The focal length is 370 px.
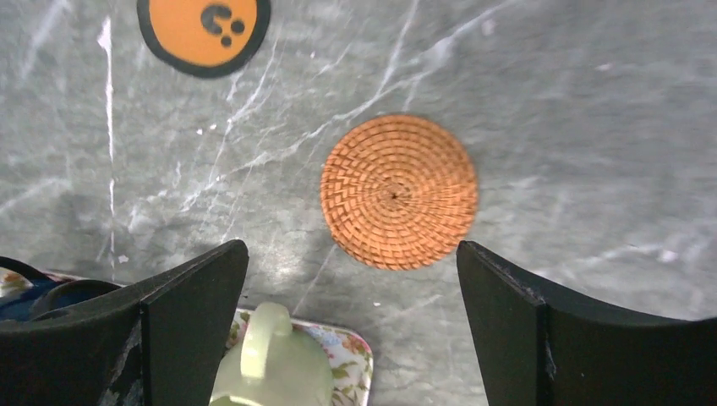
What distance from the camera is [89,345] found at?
0.066 m

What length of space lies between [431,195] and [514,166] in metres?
0.059

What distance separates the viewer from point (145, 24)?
25.0 cm

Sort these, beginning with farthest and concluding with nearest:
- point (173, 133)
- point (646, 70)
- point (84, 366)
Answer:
point (173, 133)
point (646, 70)
point (84, 366)

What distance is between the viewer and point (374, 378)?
28.5cm

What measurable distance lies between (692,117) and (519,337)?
0.779 feet

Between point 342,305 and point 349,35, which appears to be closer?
point 349,35

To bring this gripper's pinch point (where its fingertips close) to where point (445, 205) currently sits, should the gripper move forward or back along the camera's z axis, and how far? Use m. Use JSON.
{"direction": "forward", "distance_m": 0.101}

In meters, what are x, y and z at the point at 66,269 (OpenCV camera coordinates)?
(-0.242, 0.055, 0.294)

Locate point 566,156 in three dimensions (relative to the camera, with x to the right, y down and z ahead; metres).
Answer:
(0.134, -0.029, 0.242)

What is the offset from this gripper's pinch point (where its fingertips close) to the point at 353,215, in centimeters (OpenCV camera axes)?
(-0.3, -0.9, 10.9)

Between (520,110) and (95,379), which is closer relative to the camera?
(95,379)

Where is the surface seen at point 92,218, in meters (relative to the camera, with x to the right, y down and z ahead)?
(-0.212, 0.014, 0.283)

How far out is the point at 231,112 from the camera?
0.845 feet

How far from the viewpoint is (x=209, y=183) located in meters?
0.269

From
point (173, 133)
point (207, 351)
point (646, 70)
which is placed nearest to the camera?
point (207, 351)

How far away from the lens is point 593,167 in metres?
0.241

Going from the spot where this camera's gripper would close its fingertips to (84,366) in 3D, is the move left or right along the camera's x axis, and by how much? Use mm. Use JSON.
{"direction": "left", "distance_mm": 44}

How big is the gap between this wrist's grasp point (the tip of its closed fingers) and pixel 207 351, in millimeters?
63

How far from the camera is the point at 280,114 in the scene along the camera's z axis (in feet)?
0.835

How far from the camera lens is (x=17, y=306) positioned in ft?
0.791

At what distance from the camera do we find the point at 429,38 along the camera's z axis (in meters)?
0.237

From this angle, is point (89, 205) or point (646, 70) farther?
point (89, 205)

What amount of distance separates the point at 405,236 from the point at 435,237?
21 mm

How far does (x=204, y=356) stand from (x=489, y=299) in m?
0.088

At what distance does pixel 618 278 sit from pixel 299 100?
25.3 centimetres

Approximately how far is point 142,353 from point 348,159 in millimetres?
184
